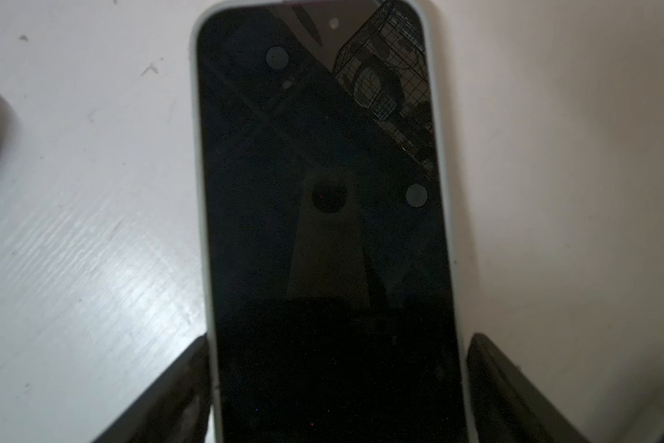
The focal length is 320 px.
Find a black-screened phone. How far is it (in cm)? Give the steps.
Position in the image: (322, 193)
Opposite edges: (205, 244), (444, 226)
Span in the image = sqrt((444 - 205)^2 + (244 - 226)^2) = 240 px
Actual span ≈ 7.4 cm
Depth = focal length * actual span / span in the image = 320 * 7.4 / 240 = 9.9 cm
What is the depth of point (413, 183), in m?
0.10
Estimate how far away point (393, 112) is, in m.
0.10
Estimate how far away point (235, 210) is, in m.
0.10
